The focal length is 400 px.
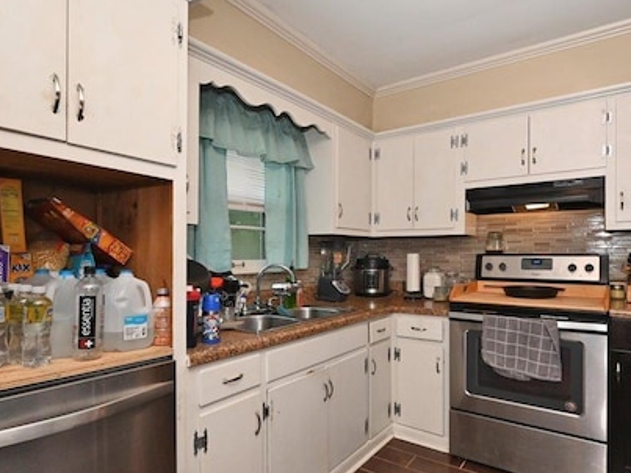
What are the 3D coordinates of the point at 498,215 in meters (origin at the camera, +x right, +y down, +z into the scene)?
(1.38, -0.15, 2.98)

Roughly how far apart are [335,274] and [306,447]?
1554mm

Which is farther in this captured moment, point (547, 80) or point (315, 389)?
point (547, 80)

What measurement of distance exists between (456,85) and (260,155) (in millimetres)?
1765

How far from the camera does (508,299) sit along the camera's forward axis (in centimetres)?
235

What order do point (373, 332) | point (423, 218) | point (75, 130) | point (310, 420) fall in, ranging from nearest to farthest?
point (75, 130) < point (310, 420) < point (373, 332) < point (423, 218)

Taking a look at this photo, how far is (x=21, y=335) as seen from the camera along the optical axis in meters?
1.20

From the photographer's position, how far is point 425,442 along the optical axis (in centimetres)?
255

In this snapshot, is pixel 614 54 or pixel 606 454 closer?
pixel 606 454

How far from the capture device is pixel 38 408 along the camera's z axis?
104cm

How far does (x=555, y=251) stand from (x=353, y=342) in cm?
159

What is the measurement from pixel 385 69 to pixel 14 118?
2749 millimetres

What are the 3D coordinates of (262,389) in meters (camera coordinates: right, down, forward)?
(-0.22, 0.66, 1.71)

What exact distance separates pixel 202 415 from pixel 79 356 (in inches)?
19.0

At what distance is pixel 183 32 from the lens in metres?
1.49

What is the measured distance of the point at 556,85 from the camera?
281cm

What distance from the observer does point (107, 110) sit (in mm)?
1255

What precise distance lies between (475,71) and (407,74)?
0.52m

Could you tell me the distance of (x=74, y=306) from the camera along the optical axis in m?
1.29

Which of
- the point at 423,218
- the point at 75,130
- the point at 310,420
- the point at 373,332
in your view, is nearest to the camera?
the point at 75,130

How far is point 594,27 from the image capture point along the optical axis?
104 inches

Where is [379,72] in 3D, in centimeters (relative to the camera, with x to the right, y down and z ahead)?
(53, -130, 331)
